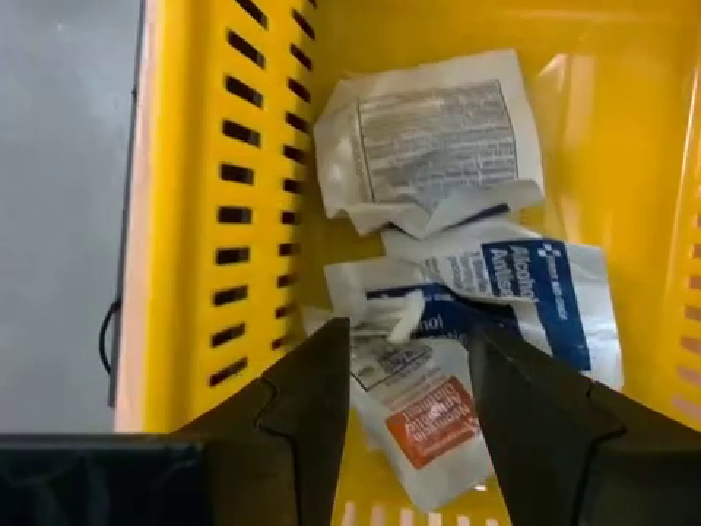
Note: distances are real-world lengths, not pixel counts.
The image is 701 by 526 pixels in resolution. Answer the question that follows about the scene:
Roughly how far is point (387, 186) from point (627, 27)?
0.067m

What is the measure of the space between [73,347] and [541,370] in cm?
12.8

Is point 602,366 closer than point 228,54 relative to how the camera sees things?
No

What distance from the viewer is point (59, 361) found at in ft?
0.460

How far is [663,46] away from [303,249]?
9.5 centimetres

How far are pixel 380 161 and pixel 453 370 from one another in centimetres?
5.1

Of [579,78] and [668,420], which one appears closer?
[668,420]

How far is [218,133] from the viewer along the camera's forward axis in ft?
0.252

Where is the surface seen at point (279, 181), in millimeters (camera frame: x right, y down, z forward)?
(-15, -17, 99)

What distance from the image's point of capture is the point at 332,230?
112 millimetres

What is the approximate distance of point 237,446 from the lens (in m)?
0.041

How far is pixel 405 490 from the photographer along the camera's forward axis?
0.113m

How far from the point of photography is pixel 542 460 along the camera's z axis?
0.071 metres

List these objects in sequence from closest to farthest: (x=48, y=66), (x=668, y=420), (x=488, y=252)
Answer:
(x=668, y=420) < (x=488, y=252) < (x=48, y=66)

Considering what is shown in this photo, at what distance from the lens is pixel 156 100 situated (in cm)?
6.8

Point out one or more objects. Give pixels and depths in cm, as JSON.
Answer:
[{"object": "yellow basket", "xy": [646, 161], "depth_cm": 10.7}]

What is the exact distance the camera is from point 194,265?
74mm

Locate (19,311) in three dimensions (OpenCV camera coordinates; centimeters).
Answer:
(-9.7, 1.4, 14.1)
